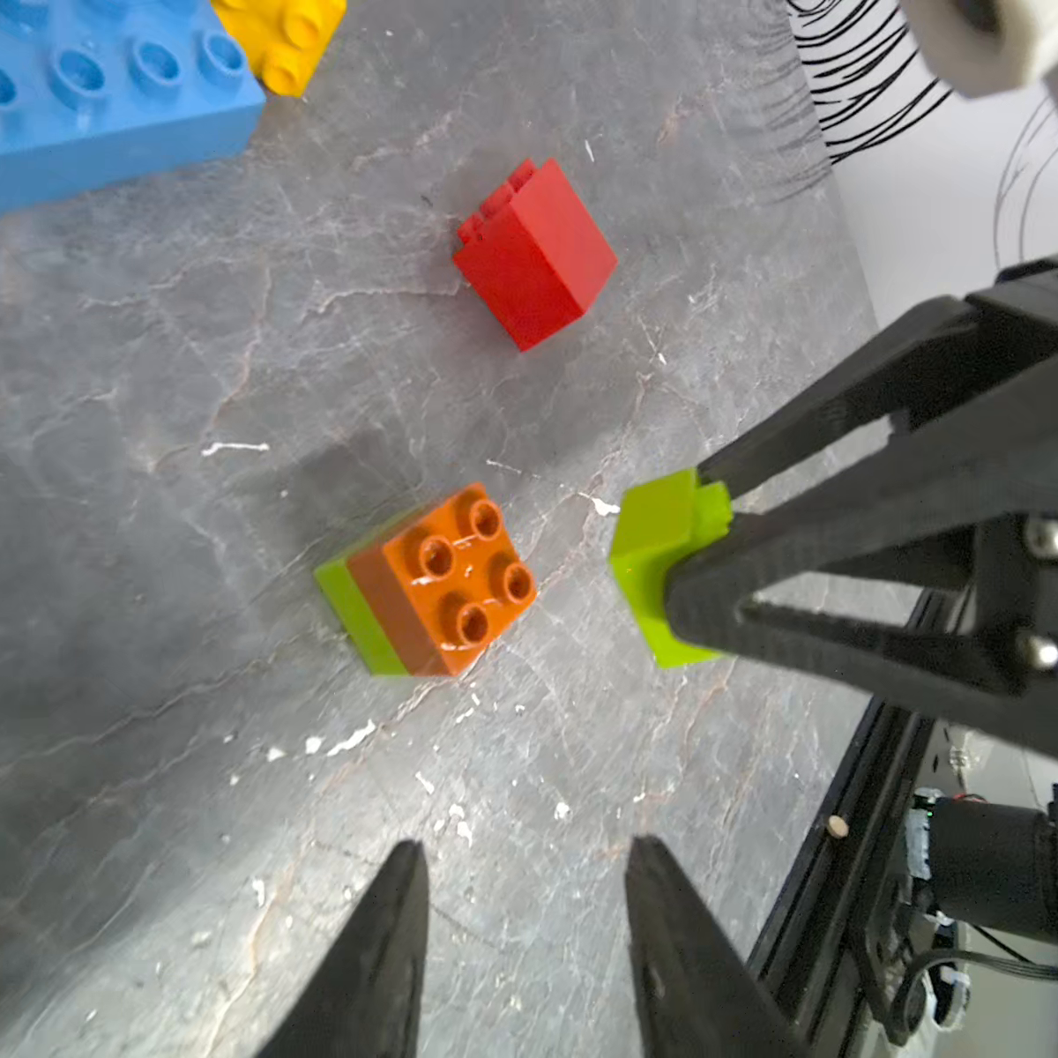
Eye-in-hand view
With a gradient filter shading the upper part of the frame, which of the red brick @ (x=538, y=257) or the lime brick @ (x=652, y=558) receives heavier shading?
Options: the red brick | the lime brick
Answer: the red brick
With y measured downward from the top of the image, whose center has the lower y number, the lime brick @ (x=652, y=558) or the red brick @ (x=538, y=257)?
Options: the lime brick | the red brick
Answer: the red brick
